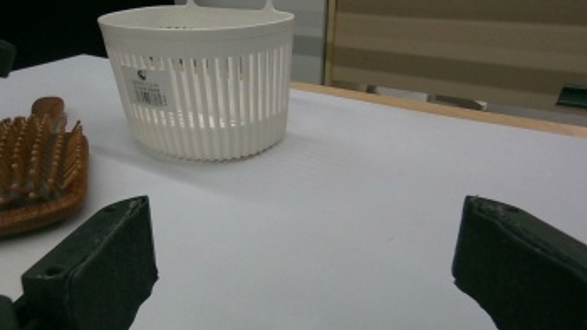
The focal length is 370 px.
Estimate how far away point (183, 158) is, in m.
0.290
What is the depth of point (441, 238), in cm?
20.9
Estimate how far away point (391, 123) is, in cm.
35.8
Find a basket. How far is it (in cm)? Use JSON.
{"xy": [202, 82], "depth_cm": 25.2}
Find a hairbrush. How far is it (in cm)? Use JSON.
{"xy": [7, 173], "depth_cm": 22.0}
